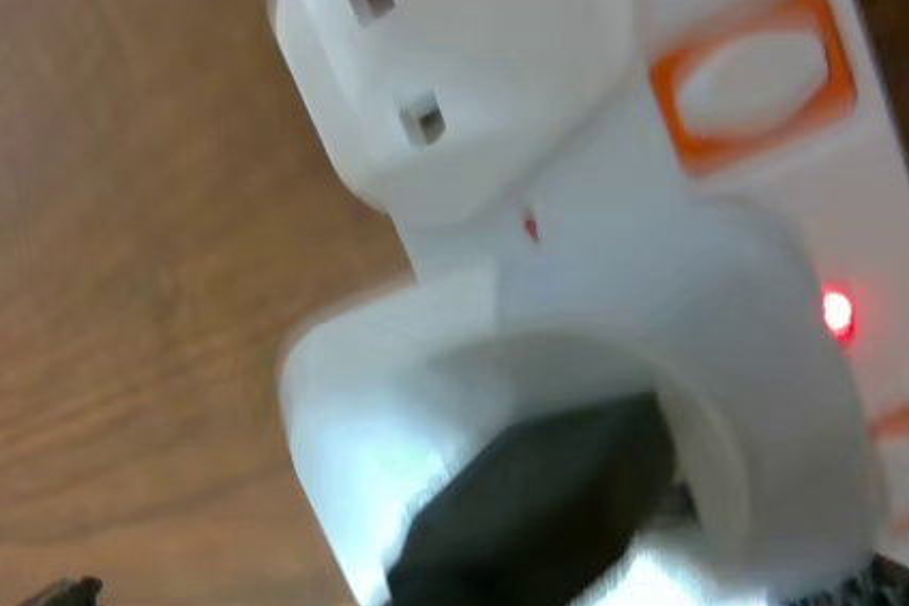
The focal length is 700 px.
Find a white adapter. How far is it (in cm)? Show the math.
Location: (453, 69)
Edges: (307, 103), (597, 103)
Size in the image = 597 - 307 = 290 px
Physical size ~ 4.2 cm
Distance = focal length * physical size / size in the image = 700 * 4.2 / 290 = 10.1 cm
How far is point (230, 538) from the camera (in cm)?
18.9
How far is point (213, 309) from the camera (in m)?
0.17
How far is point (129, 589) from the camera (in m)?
0.22
